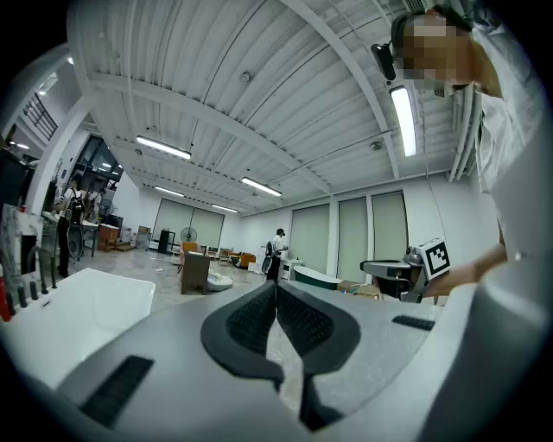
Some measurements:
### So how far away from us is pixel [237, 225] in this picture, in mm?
6597 mm

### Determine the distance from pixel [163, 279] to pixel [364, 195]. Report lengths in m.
5.314 m

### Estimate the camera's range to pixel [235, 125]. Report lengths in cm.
171.6 cm

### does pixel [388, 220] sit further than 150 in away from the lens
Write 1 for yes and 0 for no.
0

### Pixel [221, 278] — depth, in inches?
109.5 in

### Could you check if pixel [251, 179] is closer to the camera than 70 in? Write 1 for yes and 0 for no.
0

